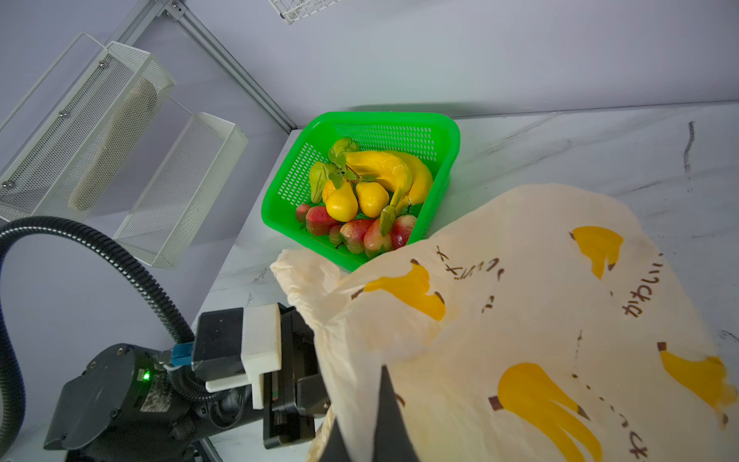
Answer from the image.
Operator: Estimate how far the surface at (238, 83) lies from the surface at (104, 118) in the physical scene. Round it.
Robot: 37 centimeters
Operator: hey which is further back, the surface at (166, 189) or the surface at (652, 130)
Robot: the surface at (166, 189)
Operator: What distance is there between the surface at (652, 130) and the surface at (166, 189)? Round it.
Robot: 89 centimeters
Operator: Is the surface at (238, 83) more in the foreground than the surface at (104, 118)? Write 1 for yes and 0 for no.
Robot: 0
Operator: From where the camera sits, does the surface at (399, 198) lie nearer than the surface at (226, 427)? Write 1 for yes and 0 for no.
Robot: 0
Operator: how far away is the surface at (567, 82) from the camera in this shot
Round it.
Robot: 38 centimeters
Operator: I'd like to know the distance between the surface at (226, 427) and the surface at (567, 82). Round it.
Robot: 57 centimeters
